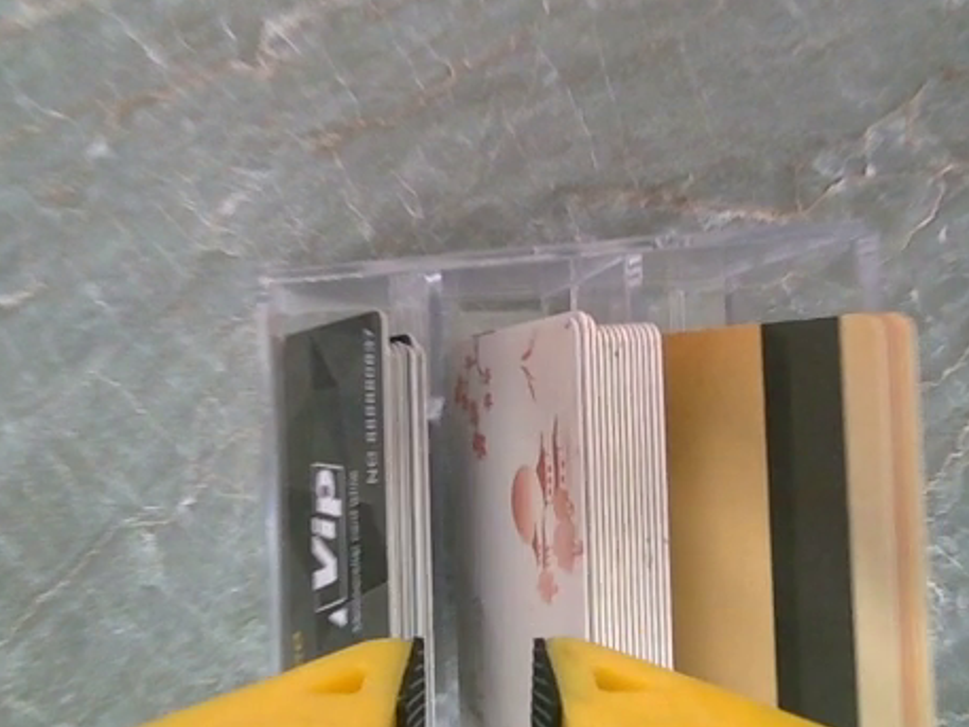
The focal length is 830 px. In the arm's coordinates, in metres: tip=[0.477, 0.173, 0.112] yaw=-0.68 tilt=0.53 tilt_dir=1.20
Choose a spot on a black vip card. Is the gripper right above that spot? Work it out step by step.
Black vip card: at (333, 530)
Spot straight below the gripper: (523, 598)
Gap right in the image ≈ -0.039 m
Gap up in the image ≈ 0.007 m
Image right, in the arm's axes = (cos(yaw), sin(yaw)) = (cos(-0.68), sin(-0.68)) = (0.778, -0.629)
Image up, in the arm's axes = (-sin(yaw), cos(yaw)) = (0.629, 0.778)
Move = gap right × image right + gap up × image up = -0.039 × (0.778, -0.629) + 0.007 × (0.629, 0.778) = (-0.026, 0.030) m
Target = tip + move = (0.477, 0.173) + (-0.026, 0.030) = (0.451, 0.203) m
Length of the move = √((-0.026)² + 0.030²) = 0.040 m
Lined up (within 0.02 m)? 0.040 ≥ 0.02, so no
